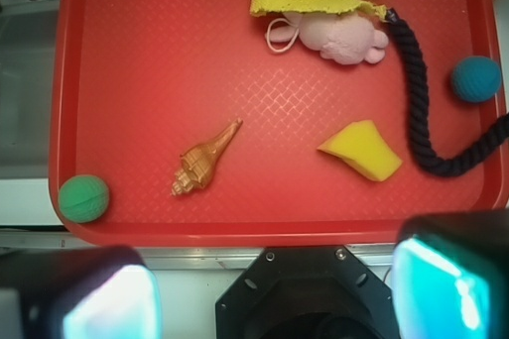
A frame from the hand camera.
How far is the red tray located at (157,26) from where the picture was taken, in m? 0.302 m
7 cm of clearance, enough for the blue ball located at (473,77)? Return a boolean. true
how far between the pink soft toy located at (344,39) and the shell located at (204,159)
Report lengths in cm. 15.7 cm
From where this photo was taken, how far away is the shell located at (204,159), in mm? 278 mm
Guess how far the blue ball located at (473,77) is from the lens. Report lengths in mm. 278 mm
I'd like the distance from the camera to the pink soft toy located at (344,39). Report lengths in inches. 10.9 in
